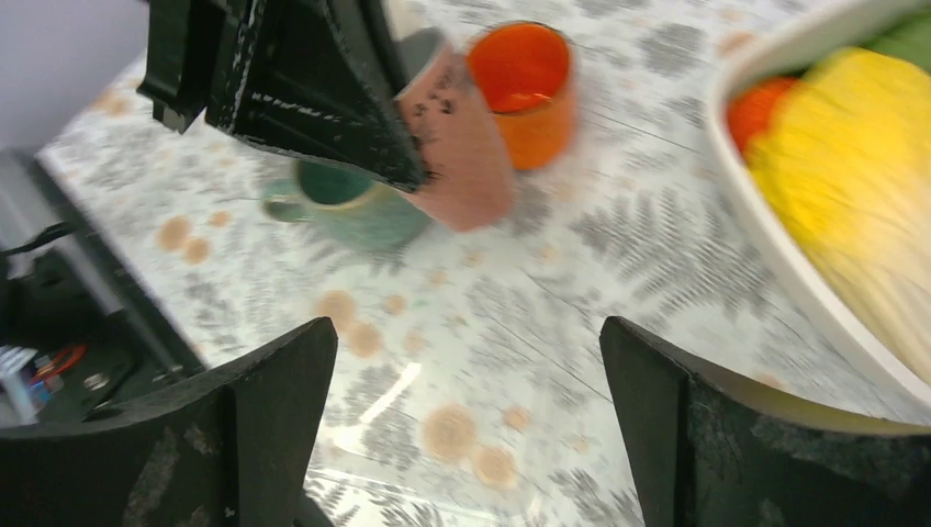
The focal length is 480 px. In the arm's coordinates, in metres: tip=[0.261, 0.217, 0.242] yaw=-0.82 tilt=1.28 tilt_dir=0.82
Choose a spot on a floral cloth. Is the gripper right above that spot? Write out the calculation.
Floral cloth: at (470, 436)
Going straight down, the gripper lands at: (540, 409)
Offset right in the image ≈ -0.054 m
Offset up in the image ≈ -0.018 m
Image right, in the arm's axes = (cos(yaw), sin(yaw)) = (cos(-0.82), sin(-0.82)) = (0.682, -0.731)
Image up, in the arm's axes = (-sin(yaw), cos(yaw)) = (0.731, 0.682)
Move = offset right · image right + offset up · image up = -0.054 · (0.682, -0.731) + (-0.018) · (0.731, 0.682) = (-0.050, 0.027) m
New position = tip + move = (0.261, 0.217) + (-0.050, 0.027) = (0.211, 0.244) m
Length of the move = √((-0.050)² + 0.027²) = 0.057 m
Lined up (within 0.02 m)? 0.057 ≥ 0.02, so no
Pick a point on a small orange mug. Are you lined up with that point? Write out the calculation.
Small orange mug: at (518, 59)
Going straight down, the gripper lands at: (540, 409)
Offset right in the image ≈ 0.005 m, ignoring height (the point only appears left of the landing spot because of the viewpoint)
Offset up in the image ≈ 0.275 m
Image right, in the arm's axes = (cos(yaw), sin(yaw)) = (cos(-0.82), sin(-0.82)) = (0.682, -0.731)
Image up, in the arm's axes = (-sin(yaw), cos(yaw)) = (0.731, 0.682)
Move = offset right · image right + offset up · image up = 0.005 · (0.682, -0.731) + 0.275 · (0.731, 0.682) = (0.204, 0.184) m
New position = tip + move = (0.261, 0.217) + (0.204, 0.184) = (0.465, 0.401) m
Length of the move = √(0.204² + 0.184²) = 0.275 m
Lined up (within 0.02 m)? 0.275 ≥ 0.02, so no
